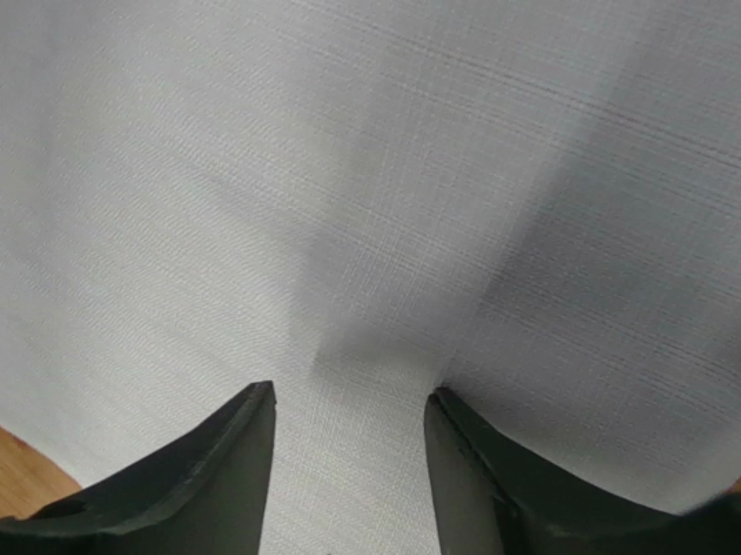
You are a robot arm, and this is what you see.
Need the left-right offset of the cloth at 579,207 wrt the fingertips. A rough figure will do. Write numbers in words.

right: five centimetres

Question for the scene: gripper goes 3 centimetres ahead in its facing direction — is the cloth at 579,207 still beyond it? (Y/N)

N

